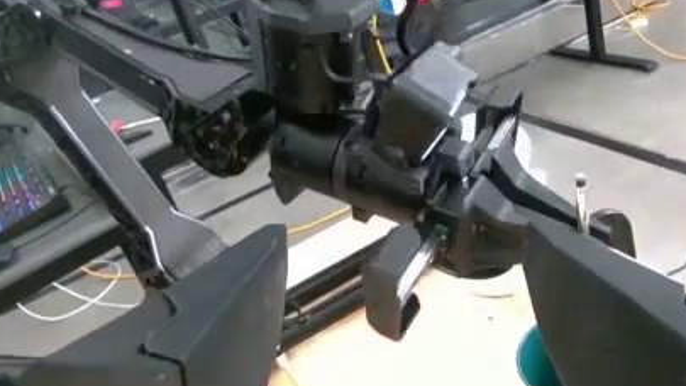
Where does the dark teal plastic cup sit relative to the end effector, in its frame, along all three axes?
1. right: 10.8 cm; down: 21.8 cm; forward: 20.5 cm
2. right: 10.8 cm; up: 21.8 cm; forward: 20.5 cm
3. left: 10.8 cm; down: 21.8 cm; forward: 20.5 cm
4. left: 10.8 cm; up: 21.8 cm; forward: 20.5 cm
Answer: 1.
